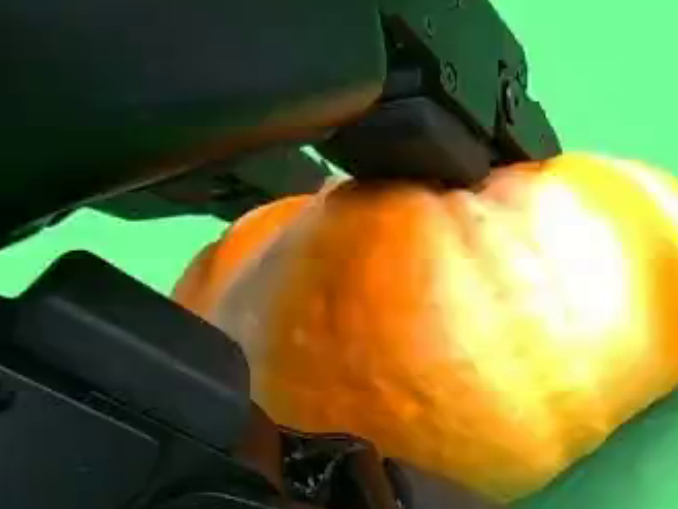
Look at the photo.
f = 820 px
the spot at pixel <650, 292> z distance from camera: 0.131 m
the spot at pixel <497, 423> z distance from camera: 0.113 m
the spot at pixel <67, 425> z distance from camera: 0.076 m
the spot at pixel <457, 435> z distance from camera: 0.113 m
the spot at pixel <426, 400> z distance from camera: 0.113 m
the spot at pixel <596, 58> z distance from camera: 0.299 m
